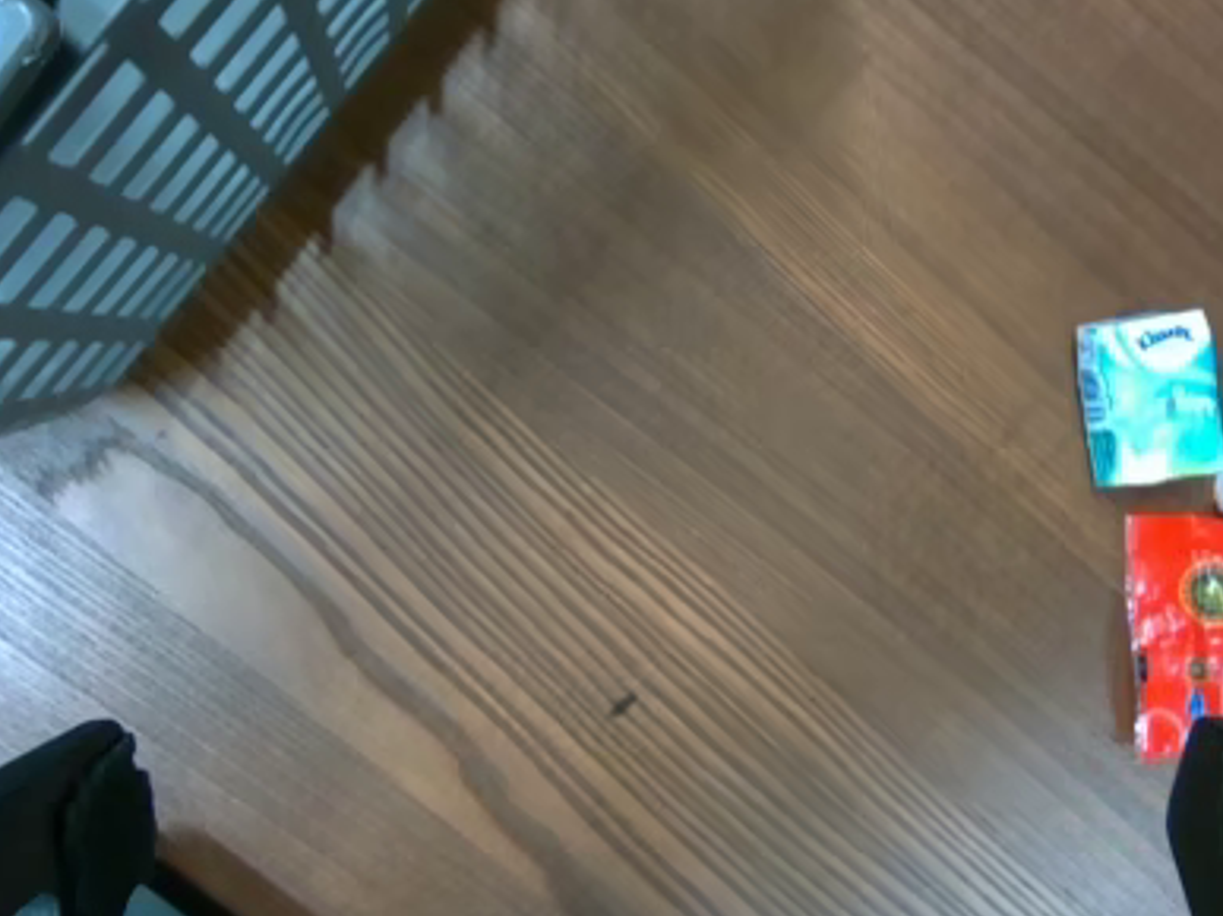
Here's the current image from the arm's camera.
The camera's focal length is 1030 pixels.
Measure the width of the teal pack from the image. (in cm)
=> About 6 cm.
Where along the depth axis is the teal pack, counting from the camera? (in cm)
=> About 44 cm.
